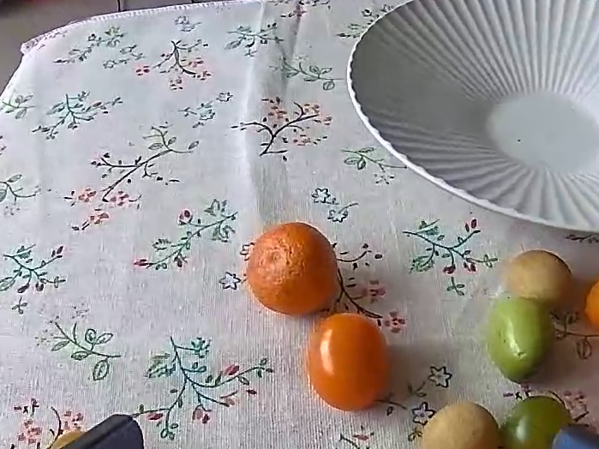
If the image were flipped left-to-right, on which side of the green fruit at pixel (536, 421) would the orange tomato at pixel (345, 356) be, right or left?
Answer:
right
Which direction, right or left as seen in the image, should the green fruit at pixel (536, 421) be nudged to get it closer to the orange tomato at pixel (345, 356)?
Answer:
left
